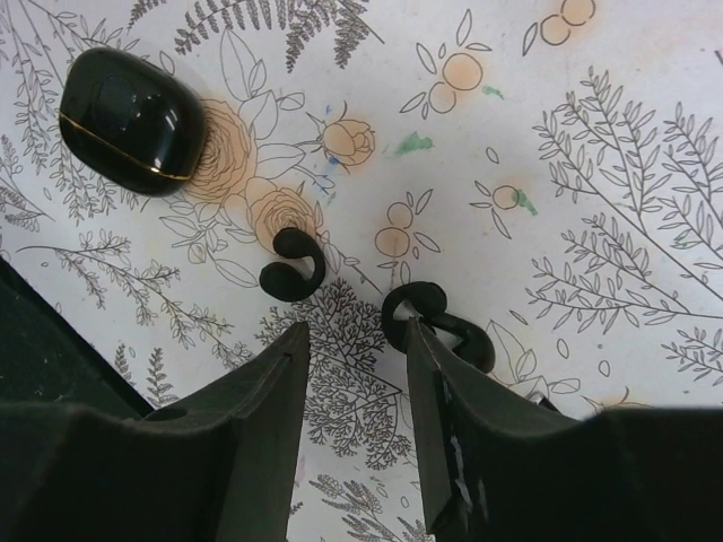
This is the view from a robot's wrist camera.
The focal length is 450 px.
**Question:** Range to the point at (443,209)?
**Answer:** Looks like 15.5 cm.

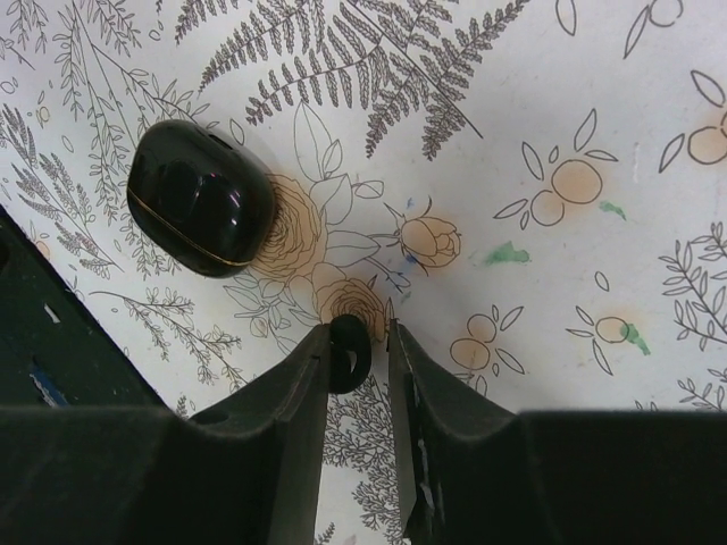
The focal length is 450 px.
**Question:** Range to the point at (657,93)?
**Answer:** Looks like 10.6 cm.

